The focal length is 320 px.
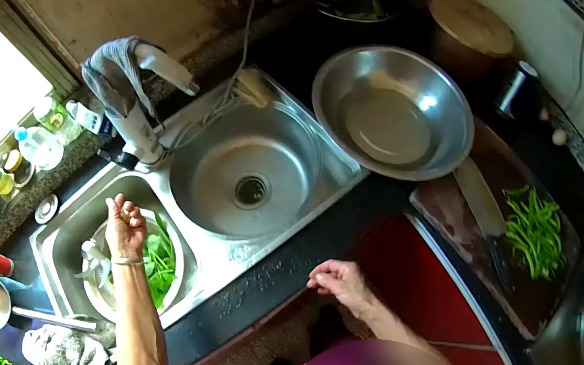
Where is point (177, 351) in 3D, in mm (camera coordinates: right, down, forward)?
(-211, 319, 518)

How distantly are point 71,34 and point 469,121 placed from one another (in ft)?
2.698

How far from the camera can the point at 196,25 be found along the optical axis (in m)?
0.676

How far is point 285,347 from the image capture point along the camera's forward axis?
124.2cm

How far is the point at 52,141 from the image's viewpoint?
24.10 inches

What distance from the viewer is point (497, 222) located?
0.566 meters

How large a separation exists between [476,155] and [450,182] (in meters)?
0.104

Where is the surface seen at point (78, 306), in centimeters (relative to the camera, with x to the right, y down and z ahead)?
(-50.7, 28.9, 60.1)

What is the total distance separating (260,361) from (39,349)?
94.9 centimetres

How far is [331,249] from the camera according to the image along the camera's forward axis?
614 millimetres

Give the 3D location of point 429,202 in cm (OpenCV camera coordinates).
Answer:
(27.6, 3.1, 60.2)

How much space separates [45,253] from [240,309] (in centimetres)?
53.4

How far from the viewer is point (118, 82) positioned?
0.423 m

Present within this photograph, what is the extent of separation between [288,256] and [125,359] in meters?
0.347

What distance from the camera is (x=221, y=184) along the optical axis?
848mm

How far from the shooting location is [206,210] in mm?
816

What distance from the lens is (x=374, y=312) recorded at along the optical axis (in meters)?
0.453
